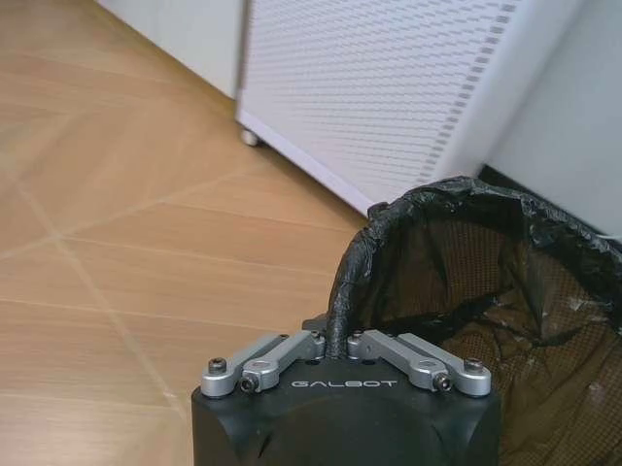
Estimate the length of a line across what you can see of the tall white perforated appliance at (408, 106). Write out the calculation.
Actual size ≈ 64.9 cm
Endpoints: (238, 106), (518, 106)
Size in the image = 518 - 238 = 280 px
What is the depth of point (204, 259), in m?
0.73
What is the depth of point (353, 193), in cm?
83.5
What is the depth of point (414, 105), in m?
0.66
